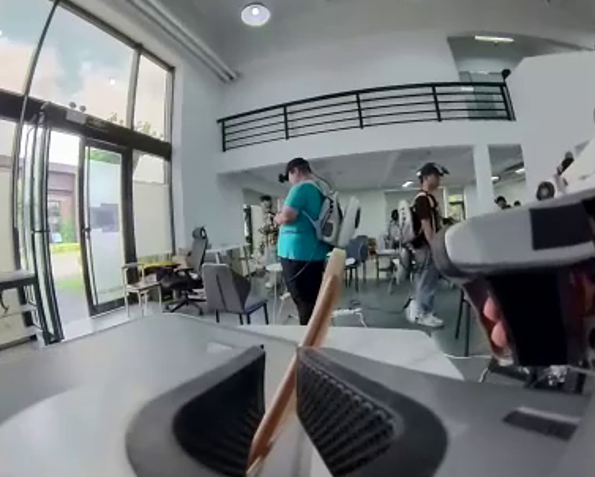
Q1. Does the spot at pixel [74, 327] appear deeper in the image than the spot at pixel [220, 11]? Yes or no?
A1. No

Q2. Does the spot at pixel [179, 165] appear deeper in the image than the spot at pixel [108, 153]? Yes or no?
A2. Yes

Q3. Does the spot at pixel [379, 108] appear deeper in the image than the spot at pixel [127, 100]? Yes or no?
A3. Yes

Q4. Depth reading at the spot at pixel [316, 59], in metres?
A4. 4.61 m

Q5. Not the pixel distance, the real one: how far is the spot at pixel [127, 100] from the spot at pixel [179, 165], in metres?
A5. 1.52 m

